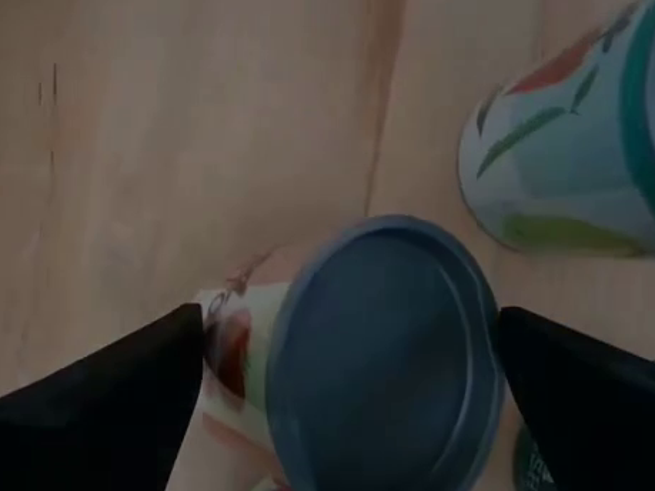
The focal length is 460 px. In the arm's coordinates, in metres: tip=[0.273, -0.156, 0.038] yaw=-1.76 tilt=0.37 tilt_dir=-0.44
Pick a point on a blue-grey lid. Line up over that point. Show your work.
Blue-grey lid: pixel (384, 383)
Where the gripper would land: (362, 333)
Offset right in the picture ≈ 0.004 m
Offset up in the picture ≈ -0.008 m
Picture right, in the arm's axes = (cos(yaw), sin(yaw)) = (cos(-1.76), sin(-1.76)) = (-0.188, -0.982)
Picture up, in the arm's axes = (-sin(yaw), cos(yaw)) = (0.982, -0.188)
Move = offset right × picture right + offset up × picture up = 0.004 × (-0.188, -0.982) + (-0.008) × (0.982, -0.188) = (-0.009, -0.002) m
New position = tip + move = (0.273, -0.156) + (-0.009, -0.002) = (0.264, -0.158) m
Distance to move = √((-0.009)² + (-0.002)²) = 0.009 m
Lined up to begin with (within 0.02 m)? 0.009 < 0.02, so yes
